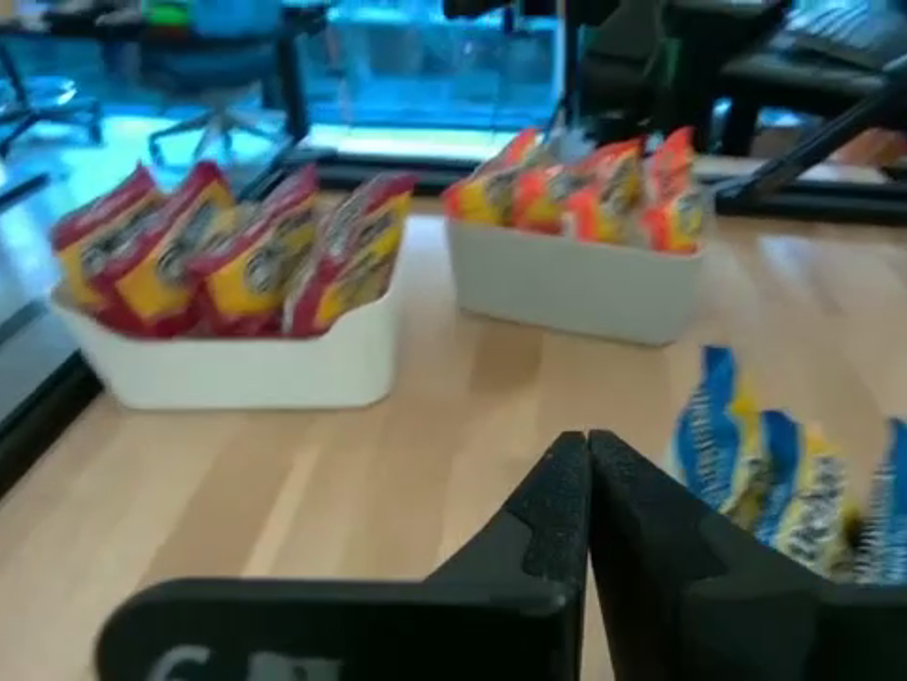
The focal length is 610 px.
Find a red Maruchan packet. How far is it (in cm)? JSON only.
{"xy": [341, 280], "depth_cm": 35.3}
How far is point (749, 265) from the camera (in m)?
0.57
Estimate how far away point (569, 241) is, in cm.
42.1
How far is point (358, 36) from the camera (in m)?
2.87
